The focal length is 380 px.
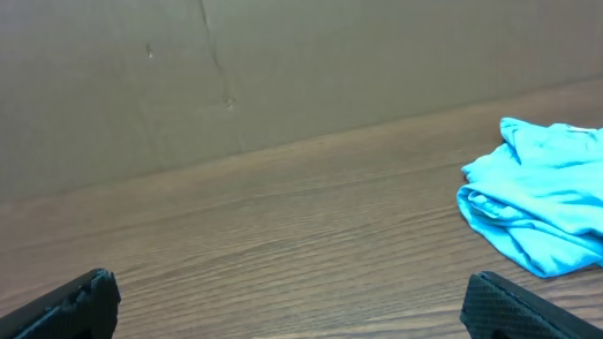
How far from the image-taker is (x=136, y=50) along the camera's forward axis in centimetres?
56.3

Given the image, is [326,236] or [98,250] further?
[98,250]

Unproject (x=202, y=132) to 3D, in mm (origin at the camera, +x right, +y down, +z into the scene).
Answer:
(-168, -64, 625)

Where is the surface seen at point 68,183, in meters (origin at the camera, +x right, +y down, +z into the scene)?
(-0.421, 0.026, 0.662)

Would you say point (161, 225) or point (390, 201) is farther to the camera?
point (161, 225)

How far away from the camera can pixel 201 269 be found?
400 millimetres

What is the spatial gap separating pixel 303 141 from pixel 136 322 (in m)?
0.37

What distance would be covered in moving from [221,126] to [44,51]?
296 mm

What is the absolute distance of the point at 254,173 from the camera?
1.857ft

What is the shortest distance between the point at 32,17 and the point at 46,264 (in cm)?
36.5

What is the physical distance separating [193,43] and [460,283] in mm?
482

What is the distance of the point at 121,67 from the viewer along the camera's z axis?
0.57 metres

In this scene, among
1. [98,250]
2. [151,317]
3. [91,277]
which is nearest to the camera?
[91,277]

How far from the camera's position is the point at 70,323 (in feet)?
0.25

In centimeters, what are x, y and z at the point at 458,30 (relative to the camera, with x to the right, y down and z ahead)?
(23.8, -21.2, 56.5)

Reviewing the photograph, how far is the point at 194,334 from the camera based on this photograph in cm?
32.6

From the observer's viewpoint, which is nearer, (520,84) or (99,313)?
(99,313)

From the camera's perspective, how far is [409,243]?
367mm

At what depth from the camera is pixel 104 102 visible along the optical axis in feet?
1.96

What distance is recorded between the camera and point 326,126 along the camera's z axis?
0.63 m

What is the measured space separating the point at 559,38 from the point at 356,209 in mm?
437

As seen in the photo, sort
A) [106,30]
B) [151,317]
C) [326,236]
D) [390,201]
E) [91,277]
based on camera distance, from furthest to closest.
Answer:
[106,30], [390,201], [326,236], [151,317], [91,277]

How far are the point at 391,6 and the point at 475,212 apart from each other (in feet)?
1.11
